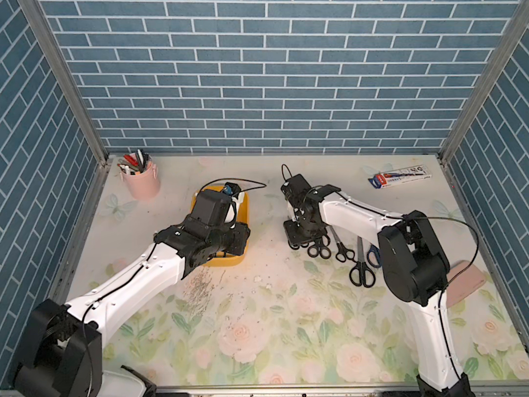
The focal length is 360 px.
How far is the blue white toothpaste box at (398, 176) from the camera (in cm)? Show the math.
Edges: (369, 182), (426, 171)
Physical size ≈ 19.5 cm
Apparent size = √((426 − 369)² + (182 − 171)²) = 58 px
Depth = focal length × physical size / apparent size = 360 × 19.5 / 58 = 121.0 cm
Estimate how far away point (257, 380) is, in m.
0.80
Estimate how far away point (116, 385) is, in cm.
56.2
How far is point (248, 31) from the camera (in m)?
0.94
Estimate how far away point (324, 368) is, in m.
0.81
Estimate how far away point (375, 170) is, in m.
1.20
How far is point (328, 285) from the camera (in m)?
0.94
